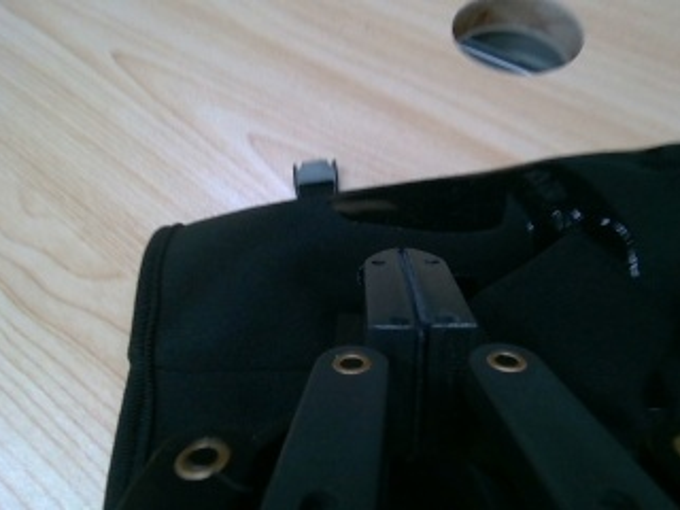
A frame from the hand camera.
In camera coordinates, the spot at (328, 302) has a depth of 10.4 cm.
In camera coordinates, the spot at (107, 205) has a depth of 15.1 cm.
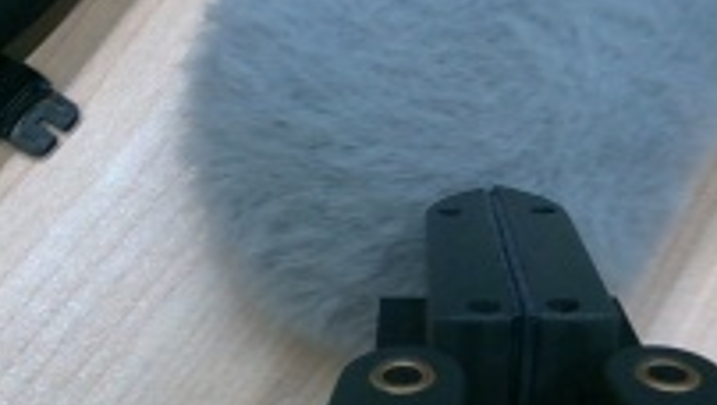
In camera coordinates, the spot at (8, 58) has a depth of 13.8 cm.
In camera coordinates, the spot at (253, 44) has a depth of 13.2 cm.
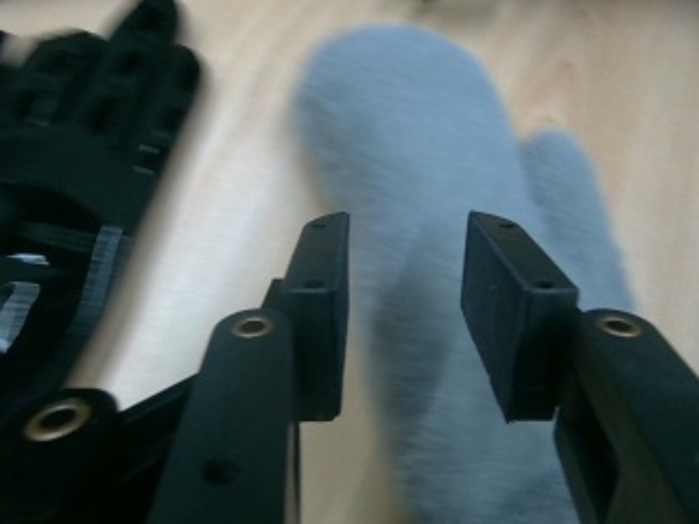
In camera coordinates, the spot at (662, 315) has a depth of 16.6 cm.
In camera coordinates, the spot at (481, 260) has a depth of 9.9 cm.
